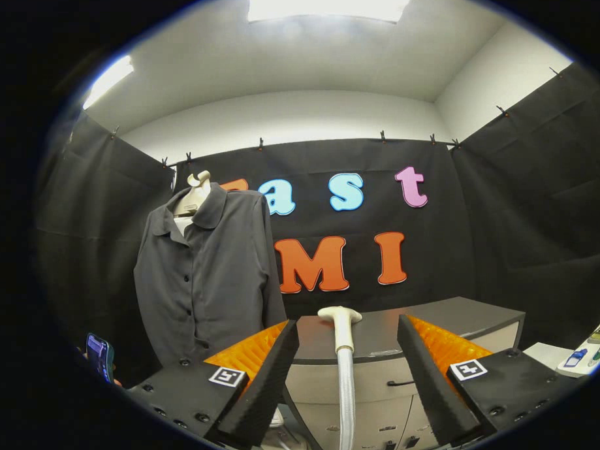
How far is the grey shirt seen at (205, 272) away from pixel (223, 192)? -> I get 24.3 cm.
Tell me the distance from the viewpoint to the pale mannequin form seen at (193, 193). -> Maybe 59.9 cm.
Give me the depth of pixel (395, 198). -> 116.5 cm from the camera.
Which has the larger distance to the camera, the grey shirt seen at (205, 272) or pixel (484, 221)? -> Pixel (484, 221) is farther.
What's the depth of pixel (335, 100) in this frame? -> Pixel (335, 100) sits about 209.4 cm away.
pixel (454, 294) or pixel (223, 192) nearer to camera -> That's pixel (223, 192).
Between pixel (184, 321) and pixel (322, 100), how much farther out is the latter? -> That's about 165.3 cm.
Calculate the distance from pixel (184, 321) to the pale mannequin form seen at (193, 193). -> The distance is about 41.3 cm.
